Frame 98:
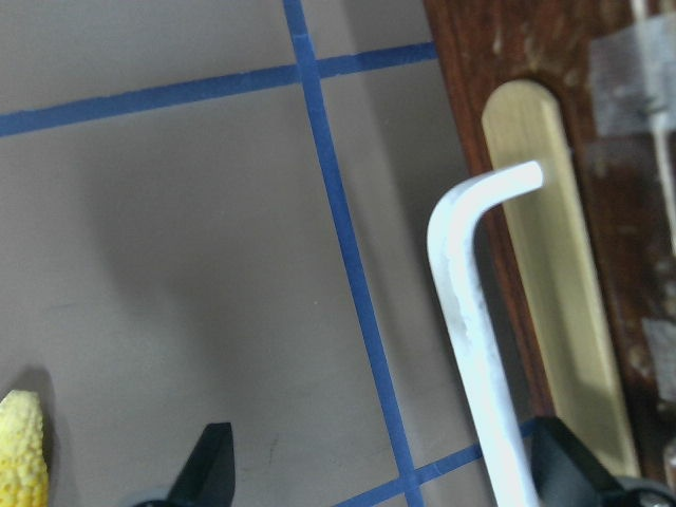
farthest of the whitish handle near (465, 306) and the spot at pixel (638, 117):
whitish handle near (465, 306)
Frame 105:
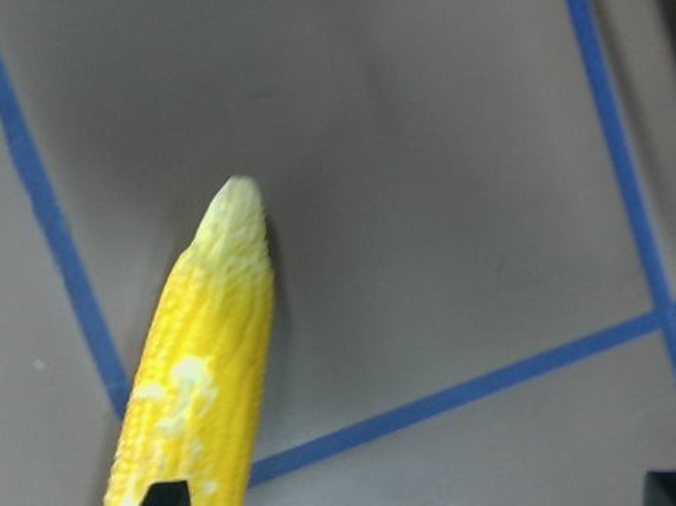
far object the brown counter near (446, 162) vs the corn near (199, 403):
brown counter
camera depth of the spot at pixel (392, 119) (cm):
31
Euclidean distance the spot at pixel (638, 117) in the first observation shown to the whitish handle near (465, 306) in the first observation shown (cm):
6
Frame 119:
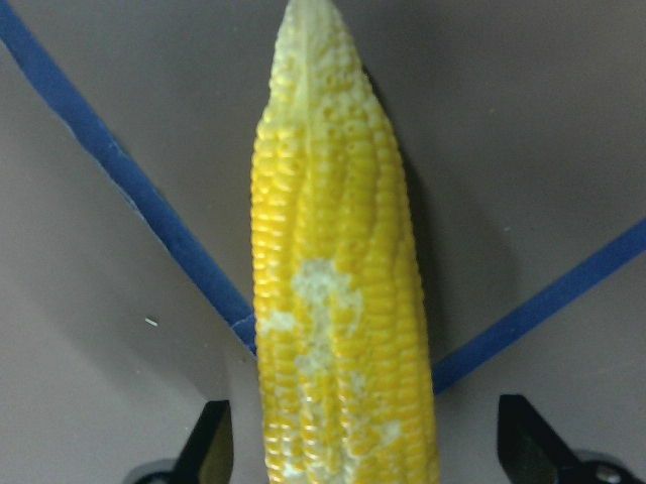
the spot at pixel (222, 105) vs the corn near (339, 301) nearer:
corn near (339, 301)
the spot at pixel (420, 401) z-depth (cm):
12
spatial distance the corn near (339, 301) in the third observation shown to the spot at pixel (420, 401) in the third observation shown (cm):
4
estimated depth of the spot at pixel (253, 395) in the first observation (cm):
26
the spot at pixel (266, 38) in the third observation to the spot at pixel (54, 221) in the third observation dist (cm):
9
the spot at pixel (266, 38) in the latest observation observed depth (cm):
15
